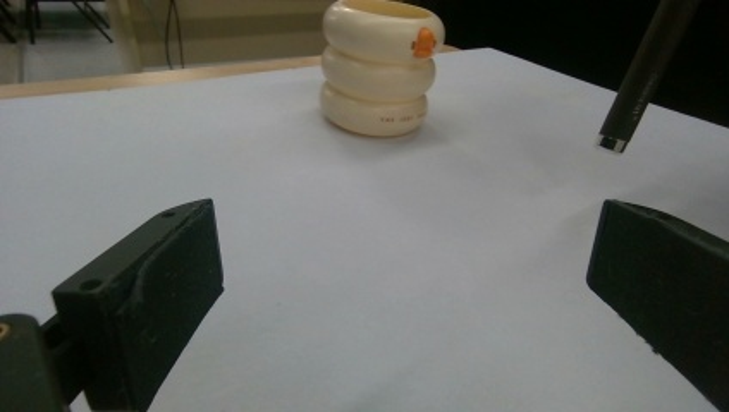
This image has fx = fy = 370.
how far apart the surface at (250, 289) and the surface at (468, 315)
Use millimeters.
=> about 112 mm
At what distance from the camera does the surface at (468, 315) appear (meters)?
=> about 0.19 m
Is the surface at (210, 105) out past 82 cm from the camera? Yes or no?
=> no
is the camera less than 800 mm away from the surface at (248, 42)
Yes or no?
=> no
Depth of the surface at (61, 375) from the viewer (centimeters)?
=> about 5 cm
